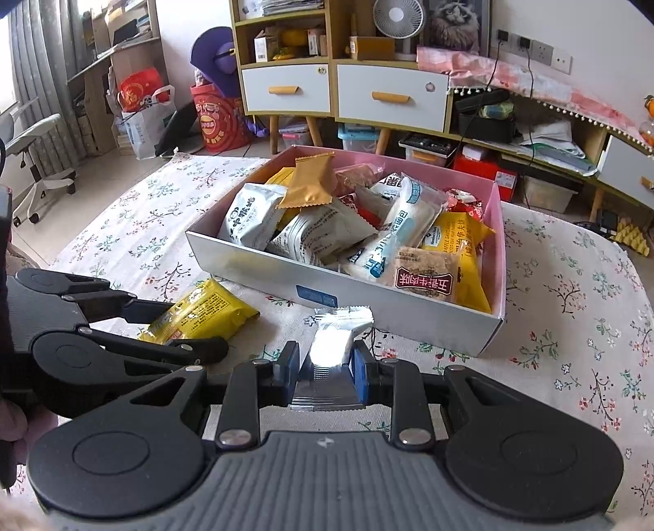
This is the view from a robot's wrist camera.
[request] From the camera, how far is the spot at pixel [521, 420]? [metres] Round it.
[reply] 0.05 m
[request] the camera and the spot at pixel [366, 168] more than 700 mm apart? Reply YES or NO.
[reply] NO
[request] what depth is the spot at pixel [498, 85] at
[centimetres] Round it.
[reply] 65 cm
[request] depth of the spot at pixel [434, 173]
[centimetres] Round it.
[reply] 30 cm
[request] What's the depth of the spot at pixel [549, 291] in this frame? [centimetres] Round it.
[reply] 23 cm
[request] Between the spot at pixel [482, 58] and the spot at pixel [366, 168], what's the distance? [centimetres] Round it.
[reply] 82 cm
